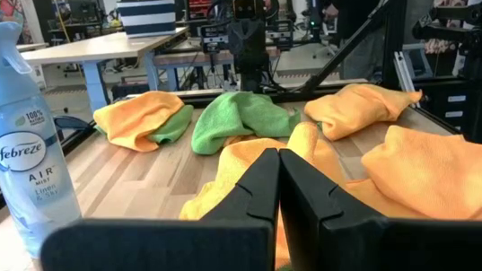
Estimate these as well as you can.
The fingertips would draw level with the spray bottle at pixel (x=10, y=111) after a forward move of 15.0 centimetres.
To be level with the orange towel at pixel (x=241, y=153), the gripper must still advance 14.7 centimetres.
The side offset from the fingertips to the orange towel at pixel (x=241, y=153) works out to 2.3 centimetres left.
The horizontal offset in the image from the tool tip to the spray bottle is 23.3 centimetres left.
